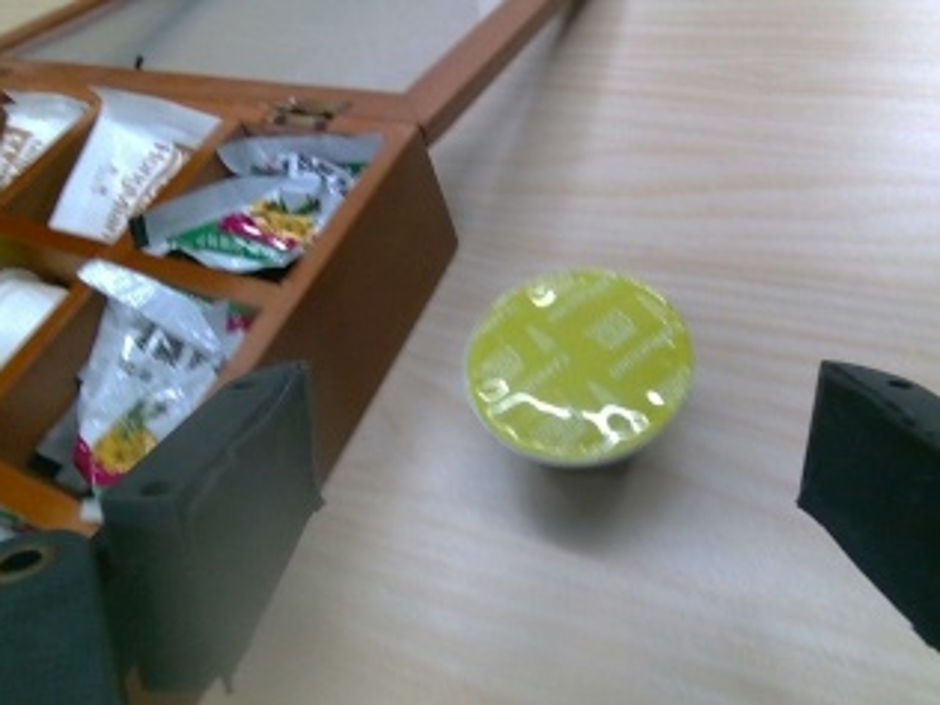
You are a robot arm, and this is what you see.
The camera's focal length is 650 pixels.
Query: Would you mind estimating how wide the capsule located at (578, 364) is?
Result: 5.2 cm
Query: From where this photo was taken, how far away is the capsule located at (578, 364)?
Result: 14.9 cm
